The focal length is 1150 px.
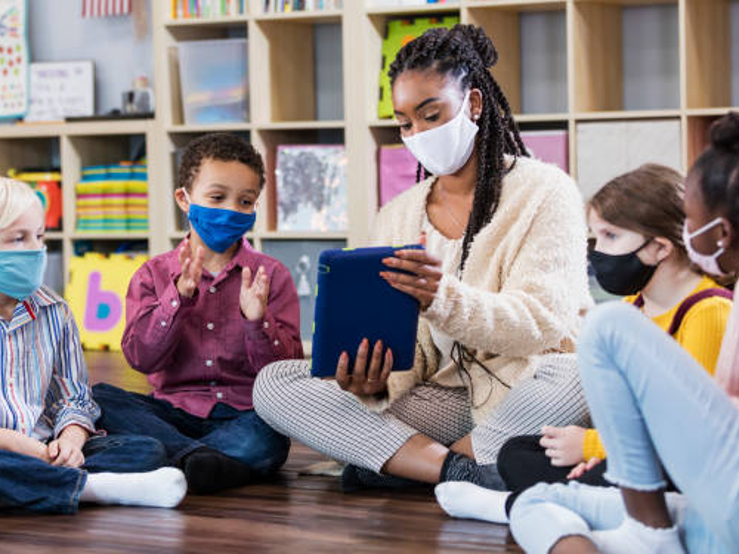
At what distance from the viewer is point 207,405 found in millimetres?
2291

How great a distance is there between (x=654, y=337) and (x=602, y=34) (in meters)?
2.65

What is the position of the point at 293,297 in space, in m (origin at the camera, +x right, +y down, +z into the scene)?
(-0.16, 0.04, 2.35)

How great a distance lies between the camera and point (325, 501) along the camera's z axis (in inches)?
79.4

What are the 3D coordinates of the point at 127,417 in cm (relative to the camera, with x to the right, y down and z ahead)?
(-47, 27, 222)

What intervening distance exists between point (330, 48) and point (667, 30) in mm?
1242

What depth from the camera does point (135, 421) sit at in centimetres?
221

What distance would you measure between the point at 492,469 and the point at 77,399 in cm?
79

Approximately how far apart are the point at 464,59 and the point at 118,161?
9.09ft

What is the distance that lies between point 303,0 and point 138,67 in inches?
38.6

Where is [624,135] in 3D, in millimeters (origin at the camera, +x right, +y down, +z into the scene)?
(805, -448, 3630)

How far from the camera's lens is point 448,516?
6.18 ft

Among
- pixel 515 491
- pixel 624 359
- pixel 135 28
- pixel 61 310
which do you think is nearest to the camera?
pixel 624 359

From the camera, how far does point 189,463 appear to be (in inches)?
81.4

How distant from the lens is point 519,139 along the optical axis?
229cm

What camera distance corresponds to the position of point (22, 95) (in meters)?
4.77

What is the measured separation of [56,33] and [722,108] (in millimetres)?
2689

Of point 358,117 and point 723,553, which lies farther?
point 358,117

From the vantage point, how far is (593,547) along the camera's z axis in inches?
57.6

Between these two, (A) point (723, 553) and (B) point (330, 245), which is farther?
(B) point (330, 245)

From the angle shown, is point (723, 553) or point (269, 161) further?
point (269, 161)

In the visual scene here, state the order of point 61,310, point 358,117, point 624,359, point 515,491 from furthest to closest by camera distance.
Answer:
1. point 358,117
2. point 61,310
3. point 515,491
4. point 624,359

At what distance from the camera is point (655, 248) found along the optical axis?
1825mm
